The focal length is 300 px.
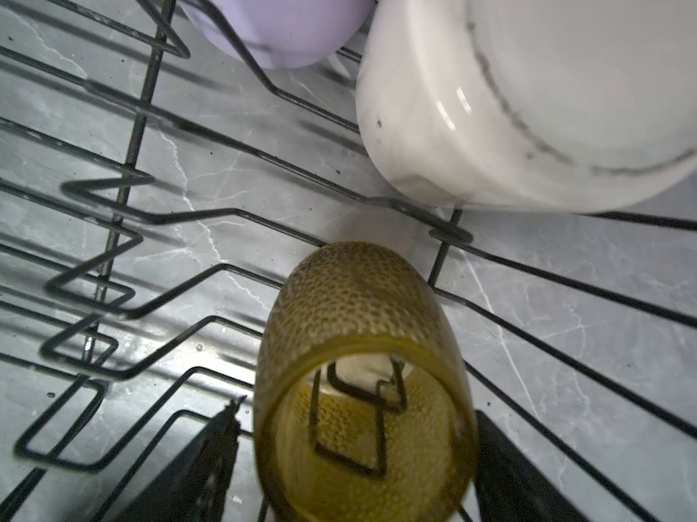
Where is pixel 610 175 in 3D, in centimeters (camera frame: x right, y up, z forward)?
(5.1, 1.6, 5.8)

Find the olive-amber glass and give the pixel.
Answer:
(363, 311)

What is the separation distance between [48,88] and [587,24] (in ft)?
0.69

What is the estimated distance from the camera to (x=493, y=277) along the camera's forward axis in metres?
0.17

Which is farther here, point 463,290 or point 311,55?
point 463,290

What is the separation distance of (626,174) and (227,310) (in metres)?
0.17

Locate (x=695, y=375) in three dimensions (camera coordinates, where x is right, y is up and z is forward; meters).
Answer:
(0.222, -0.069, 0.194)

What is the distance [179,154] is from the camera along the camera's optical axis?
0.494 feet

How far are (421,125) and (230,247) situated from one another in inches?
4.94

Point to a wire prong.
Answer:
(381, 434)

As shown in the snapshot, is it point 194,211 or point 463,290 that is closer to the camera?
point 194,211

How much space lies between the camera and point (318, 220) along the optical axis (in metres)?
0.16

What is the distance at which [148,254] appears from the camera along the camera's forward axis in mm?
160

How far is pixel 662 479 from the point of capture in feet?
0.68

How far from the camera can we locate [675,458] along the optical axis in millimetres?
206

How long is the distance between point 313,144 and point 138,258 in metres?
0.11

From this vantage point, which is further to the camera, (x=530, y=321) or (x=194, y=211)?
(x=530, y=321)

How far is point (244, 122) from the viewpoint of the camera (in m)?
0.15

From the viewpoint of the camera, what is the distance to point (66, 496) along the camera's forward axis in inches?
7.35
